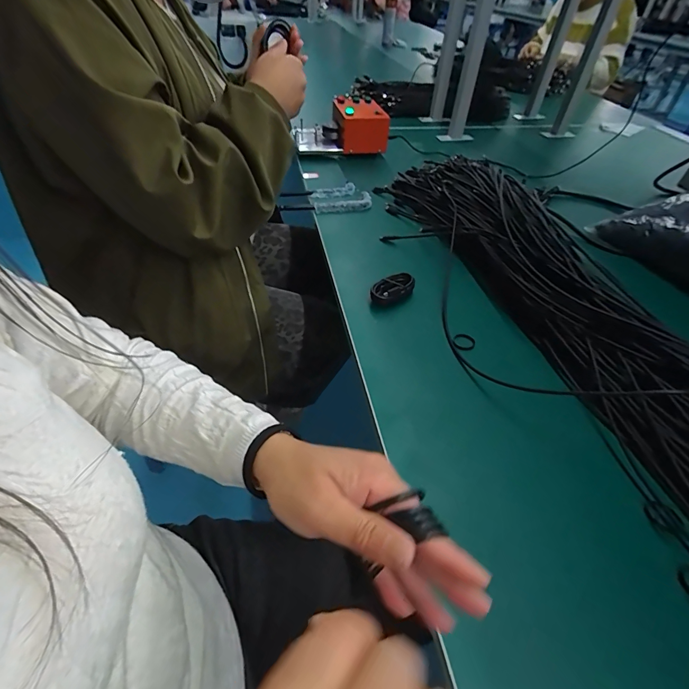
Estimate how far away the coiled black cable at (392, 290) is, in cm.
51.9
